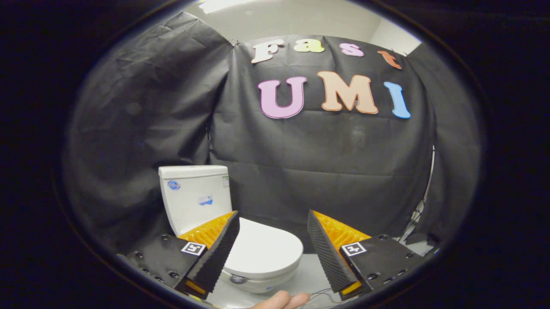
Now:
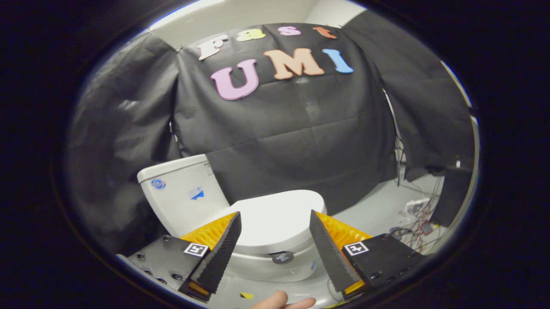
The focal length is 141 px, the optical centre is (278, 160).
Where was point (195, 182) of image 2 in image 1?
[208, 191]
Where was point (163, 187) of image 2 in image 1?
[177, 188]
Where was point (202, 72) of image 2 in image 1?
[251, 77]
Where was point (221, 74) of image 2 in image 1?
[268, 86]
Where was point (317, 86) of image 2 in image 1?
[364, 127]
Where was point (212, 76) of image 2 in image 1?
[259, 85]
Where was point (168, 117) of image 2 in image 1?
[207, 115]
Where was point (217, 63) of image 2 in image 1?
[267, 72]
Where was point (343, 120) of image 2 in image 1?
[375, 172]
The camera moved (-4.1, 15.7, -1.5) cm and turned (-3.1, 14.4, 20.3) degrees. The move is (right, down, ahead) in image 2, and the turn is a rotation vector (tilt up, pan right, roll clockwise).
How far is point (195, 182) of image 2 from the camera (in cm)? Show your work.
Match in image 1: (208, 191)
Lens distortion: too large to triangulate
Depth by eye ≈ 49.1 cm
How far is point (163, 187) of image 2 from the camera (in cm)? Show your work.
Match in image 1: (177, 188)
Lens distortion: too large to triangulate
Depth by eye ≈ 34.7 cm
